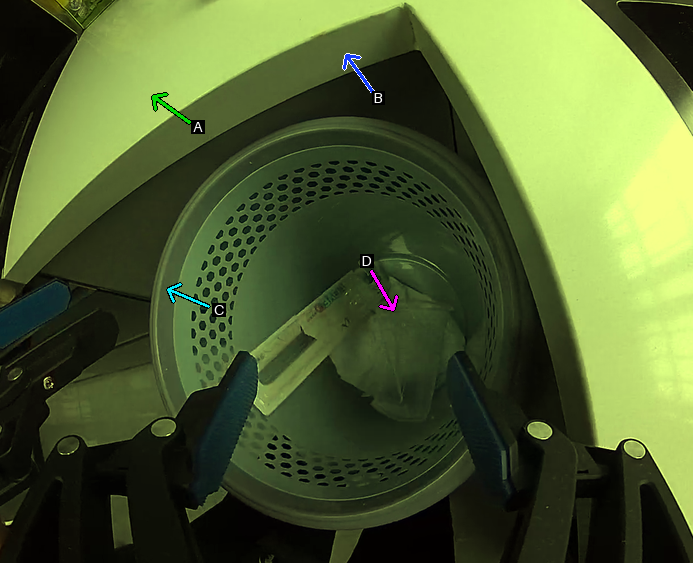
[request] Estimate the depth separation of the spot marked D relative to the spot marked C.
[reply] 15.4 cm
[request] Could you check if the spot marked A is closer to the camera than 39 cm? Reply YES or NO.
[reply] YES
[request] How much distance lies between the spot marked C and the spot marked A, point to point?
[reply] 14.8 cm
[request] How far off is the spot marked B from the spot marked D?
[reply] 29.1 cm
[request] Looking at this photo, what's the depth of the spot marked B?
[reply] 16.9 cm
